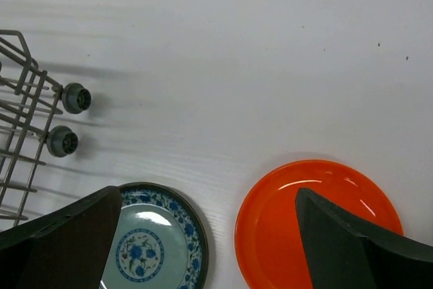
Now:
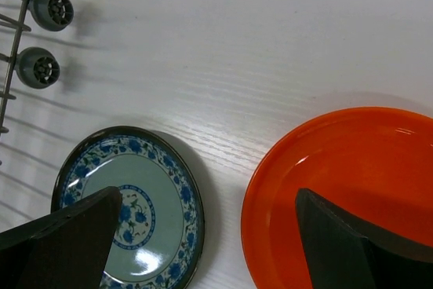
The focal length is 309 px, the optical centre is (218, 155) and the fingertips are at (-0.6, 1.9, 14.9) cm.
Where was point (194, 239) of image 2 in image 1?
[199, 263]
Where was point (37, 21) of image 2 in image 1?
[65, 107]
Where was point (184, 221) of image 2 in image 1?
[188, 251]
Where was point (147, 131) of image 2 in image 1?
[156, 184]
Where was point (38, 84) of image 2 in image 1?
[62, 153]
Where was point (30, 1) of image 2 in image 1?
[63, 93]
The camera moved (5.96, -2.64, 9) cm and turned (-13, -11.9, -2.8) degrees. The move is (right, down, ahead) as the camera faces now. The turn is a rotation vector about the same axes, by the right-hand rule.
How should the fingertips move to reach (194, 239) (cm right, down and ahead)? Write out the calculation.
Same point in image 1: (199, 263)
Lens distortion: small
Without the rotation = (199, 263) rotated by (13, 11.9, 2.8) degrees = (260, 190)
Disparity in x = 260 - 194 = 66 px
Pixels from centre = 260 - 218 = 42 px
Depth = (focal length * move right - pixels from centre * move ahead) / disparity = (309 * 5.96 - 42 * 9) / 66 = (1841.64 - 378) / 66 = 1463.64 / 66 = 22.2 cm
Right of the camera = (x - centre x) * depth / focal length = (194 - 218) * 22.2 / 309 = -1.7 cm
Down from the camera = (y - centre y) * depth / focal length = (239 - 155) * 22.2 / 309 = 6.0 cm
Offset = (right, down, depth) - fingertips = (-1.7, 6.0, 22.2) - (-0.6, 1.9, 14.9) = (-1.1, 4.1, 7.3) cm
Between the fingers? no
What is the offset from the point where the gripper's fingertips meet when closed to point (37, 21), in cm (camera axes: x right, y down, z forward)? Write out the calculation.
Same point in image 1: (65, 107)
Lens distortion: small
Without the rotation = (65, 107) rotated by (13, 11.9, 2.8) degrees = (136, 32)
Disparity in x = 136 - 37 = 99 px
Pixels from centre = 136 - 218 = -82 px
Depth = (focal length * move right - pixels from centre * move ahead) / disparity = (309 * 5.96 - (-82) * 9) / 99 = (1841.64 - (-738)) / 99 = 2579.64 / 99 = 26.1 cm
Right of the camera ~ -15.6 cm
Down from the camera ~ -11.5 cm
Offset = (right, down, depth) - fingertips = (-15.6, -11.5, 26.1) - (-0.6, 1.9, 14.9) = (-15.0, -13.4, 11.2) cm
Between the fingers? no
